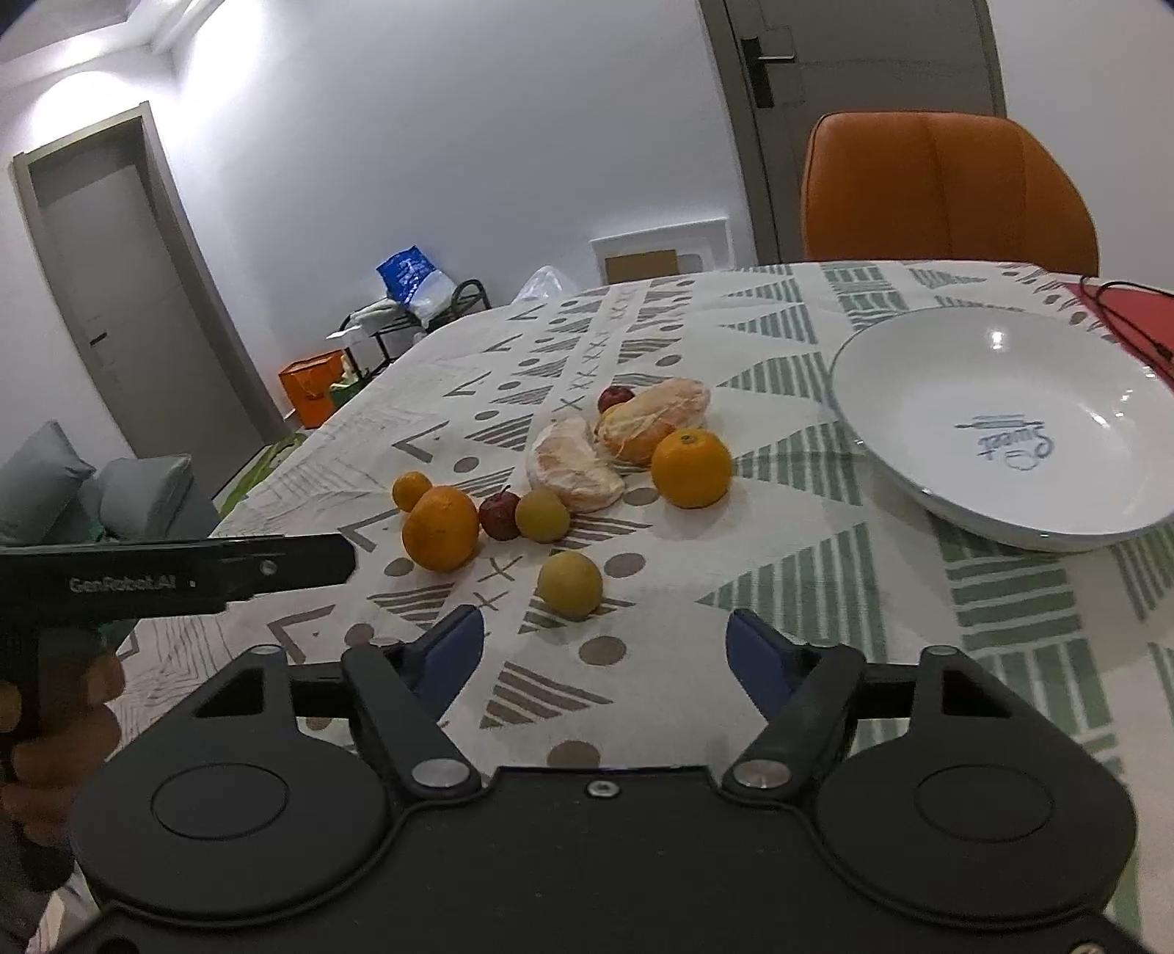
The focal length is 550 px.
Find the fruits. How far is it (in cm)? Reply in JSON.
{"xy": [569, 584], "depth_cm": 22.1}
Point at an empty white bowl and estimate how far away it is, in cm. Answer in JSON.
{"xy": [918, 412], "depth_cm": 26.2}
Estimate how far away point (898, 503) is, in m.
0.225
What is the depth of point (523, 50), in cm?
133.5
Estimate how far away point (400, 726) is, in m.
0.065
